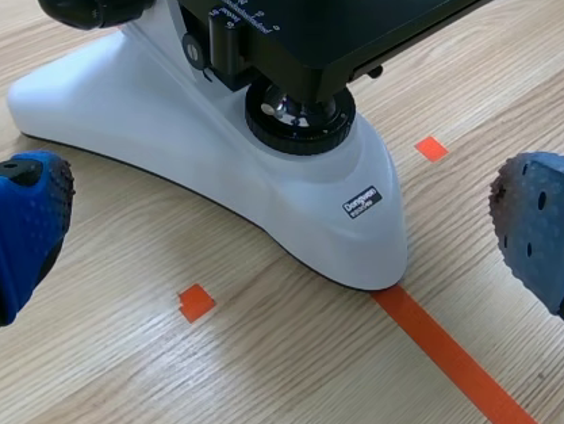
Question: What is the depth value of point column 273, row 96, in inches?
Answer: 12.0

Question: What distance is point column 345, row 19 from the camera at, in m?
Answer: 0.197

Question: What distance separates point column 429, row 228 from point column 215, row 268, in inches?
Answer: 5.9

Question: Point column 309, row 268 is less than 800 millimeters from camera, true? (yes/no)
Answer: yes

